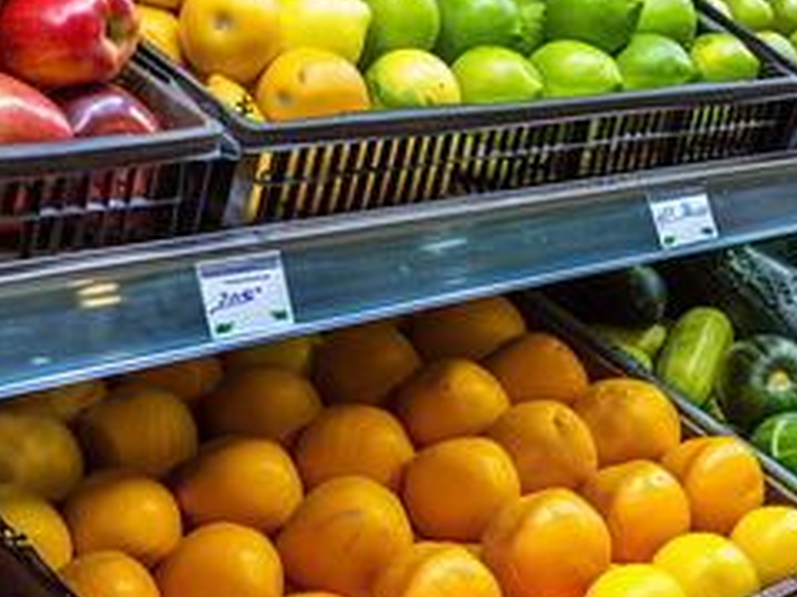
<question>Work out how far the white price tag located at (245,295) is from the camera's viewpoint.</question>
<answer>1.20m.</answer>
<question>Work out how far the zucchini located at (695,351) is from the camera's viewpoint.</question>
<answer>1.80m.</answer>
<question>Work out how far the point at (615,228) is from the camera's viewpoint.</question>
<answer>1.42m.</answer>
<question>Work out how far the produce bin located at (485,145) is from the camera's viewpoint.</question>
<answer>1.39m.</answer>
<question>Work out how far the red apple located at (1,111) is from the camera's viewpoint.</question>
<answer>1.16m.</answer>
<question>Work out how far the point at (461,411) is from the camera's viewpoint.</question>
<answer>1.56m.</answer>
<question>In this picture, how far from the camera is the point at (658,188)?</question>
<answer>1.45m.</answer>
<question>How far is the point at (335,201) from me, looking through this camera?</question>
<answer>1.31m.</answer>
